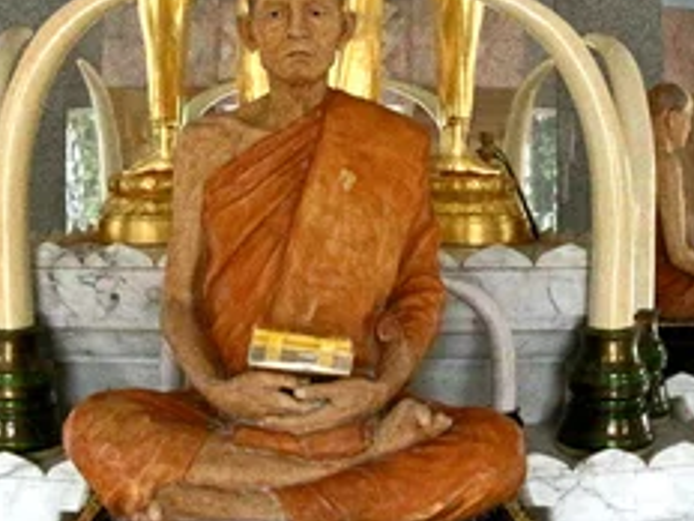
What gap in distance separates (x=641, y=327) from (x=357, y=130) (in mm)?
1107

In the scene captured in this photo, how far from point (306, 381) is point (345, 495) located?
8.7 inches

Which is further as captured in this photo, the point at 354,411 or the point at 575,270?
the point at 575,270

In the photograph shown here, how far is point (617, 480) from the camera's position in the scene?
2281 mm

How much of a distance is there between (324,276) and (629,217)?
997 millimetres

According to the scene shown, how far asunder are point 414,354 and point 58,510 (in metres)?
0.98

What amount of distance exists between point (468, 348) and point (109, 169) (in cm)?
213

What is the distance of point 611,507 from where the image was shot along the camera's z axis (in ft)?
7.51

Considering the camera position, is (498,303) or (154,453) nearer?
(154,453)

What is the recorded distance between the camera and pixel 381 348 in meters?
1.94

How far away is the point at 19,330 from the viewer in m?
2.44

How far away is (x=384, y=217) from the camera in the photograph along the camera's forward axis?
76.6 inches

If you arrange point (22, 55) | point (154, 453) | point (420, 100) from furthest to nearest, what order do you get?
1. point (420, 100)
2. point (22, 55)
3. point (154, 453)

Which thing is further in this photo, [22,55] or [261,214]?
[22,55]

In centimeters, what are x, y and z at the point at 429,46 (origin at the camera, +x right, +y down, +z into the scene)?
(82, -215, 902)

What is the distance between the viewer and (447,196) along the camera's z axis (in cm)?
308

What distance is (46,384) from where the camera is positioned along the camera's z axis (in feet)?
8.01

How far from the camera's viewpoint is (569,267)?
2.59 meters

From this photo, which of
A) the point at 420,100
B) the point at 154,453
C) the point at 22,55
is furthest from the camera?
the point at 420,100

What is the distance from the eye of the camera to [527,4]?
2.47m

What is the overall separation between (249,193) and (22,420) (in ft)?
3.03

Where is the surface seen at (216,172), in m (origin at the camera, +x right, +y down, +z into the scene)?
(-0.29, -0.20, 1.99)

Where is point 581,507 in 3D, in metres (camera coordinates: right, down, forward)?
(0.57, 0.59, 2.28)
